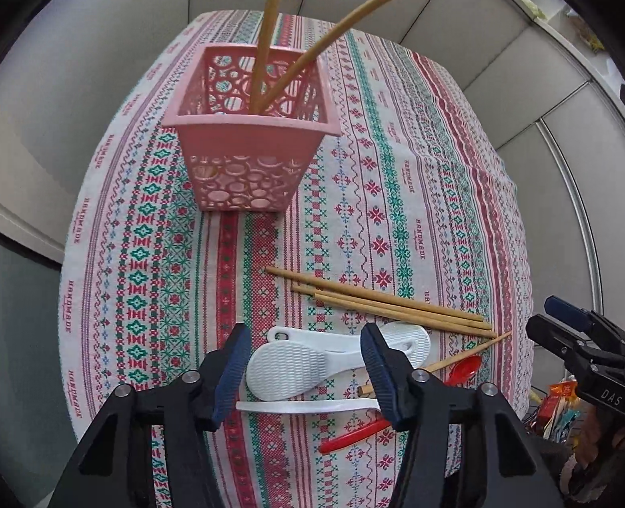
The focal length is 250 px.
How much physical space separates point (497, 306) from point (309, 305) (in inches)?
9.80

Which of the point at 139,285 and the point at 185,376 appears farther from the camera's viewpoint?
the point at 139,285

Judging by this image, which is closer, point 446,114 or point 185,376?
point 185,376

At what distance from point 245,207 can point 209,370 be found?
124 millimetres

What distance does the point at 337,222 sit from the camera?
0.670 ft

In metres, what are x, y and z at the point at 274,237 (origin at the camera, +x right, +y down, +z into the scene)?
(-0.029, -0.013, 0.185)

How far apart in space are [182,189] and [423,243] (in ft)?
0.736

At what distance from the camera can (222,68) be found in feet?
0.368

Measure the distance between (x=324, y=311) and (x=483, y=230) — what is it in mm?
241

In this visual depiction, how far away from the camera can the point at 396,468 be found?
15.6 centimetres

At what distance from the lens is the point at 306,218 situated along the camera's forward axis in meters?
0.196

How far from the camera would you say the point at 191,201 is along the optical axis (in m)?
0.172

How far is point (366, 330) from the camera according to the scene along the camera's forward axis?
0.111 metres

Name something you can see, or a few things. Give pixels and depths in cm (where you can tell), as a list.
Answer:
- upright chopsticks (263, 50)
- red spoon (461, 370): 19.8 cm

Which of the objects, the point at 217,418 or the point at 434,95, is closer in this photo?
the point at 217,418

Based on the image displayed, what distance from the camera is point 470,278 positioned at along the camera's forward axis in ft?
0.778

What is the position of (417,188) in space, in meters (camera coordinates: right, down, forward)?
(0.114, -0.072, 0.244)

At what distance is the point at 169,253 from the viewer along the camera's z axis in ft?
0.518
